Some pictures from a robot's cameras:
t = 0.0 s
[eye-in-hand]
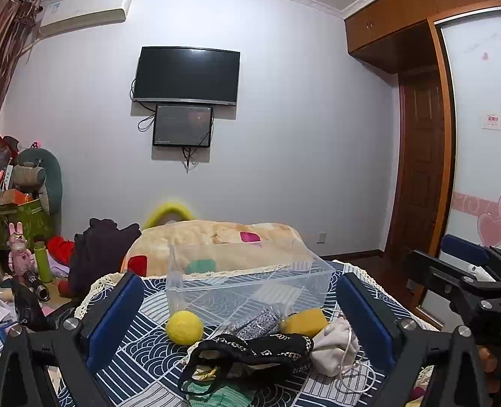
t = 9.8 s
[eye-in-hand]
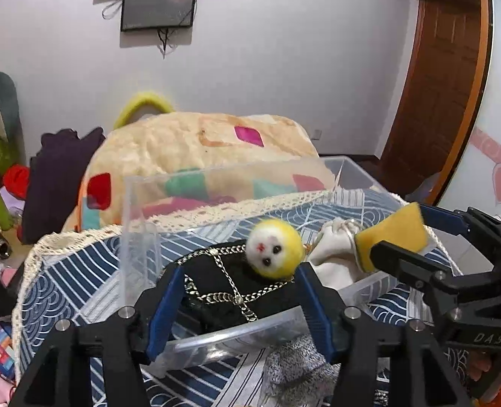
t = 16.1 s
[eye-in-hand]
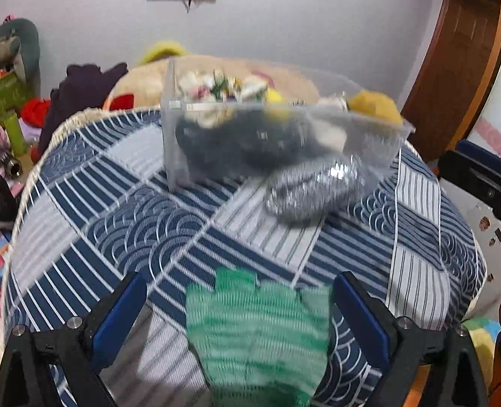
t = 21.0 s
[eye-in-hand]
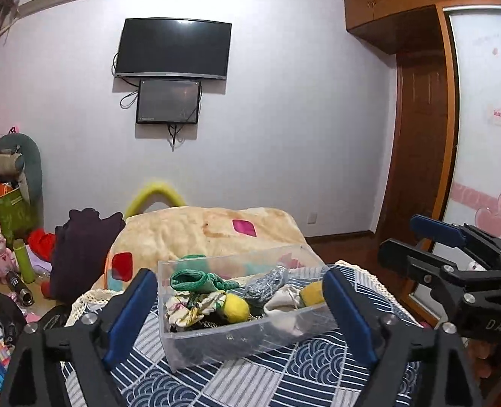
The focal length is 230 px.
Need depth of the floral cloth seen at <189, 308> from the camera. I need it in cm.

About 24.6 cm.

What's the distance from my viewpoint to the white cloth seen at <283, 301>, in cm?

About 28.8 cm.

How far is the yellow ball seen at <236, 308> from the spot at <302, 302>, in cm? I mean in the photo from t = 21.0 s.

About 8.7 cm.

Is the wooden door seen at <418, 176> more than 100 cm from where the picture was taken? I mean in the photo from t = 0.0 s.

Yes.

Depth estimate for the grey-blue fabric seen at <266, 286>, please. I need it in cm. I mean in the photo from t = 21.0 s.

About 33.9 cm.

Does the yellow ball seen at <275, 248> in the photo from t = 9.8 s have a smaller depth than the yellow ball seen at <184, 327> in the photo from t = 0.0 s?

Yes.

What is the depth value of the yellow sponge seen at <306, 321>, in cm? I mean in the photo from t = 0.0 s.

About 27.3 cm.

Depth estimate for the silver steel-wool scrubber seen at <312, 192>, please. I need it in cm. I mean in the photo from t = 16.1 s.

About 16.4 cm.

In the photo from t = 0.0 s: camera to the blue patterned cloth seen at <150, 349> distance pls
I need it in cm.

About 23.9 cm.

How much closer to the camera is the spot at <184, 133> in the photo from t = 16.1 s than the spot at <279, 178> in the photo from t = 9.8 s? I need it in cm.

11.5 cm.

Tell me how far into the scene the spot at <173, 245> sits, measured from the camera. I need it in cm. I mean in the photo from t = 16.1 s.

About 15.1 cm.

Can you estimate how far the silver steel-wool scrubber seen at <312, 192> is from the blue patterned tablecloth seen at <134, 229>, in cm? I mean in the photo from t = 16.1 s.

About 13.2 cm.

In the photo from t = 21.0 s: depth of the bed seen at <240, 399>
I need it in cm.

About 19.2 cm.

